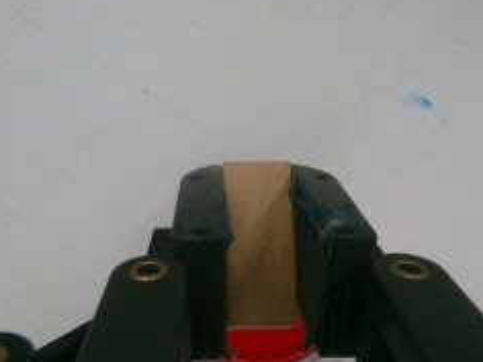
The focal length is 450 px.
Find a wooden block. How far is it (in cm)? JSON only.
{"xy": [262, 279], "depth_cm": 9.9}
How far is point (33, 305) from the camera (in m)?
0.189
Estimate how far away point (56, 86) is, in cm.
23.6
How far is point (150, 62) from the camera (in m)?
0.239
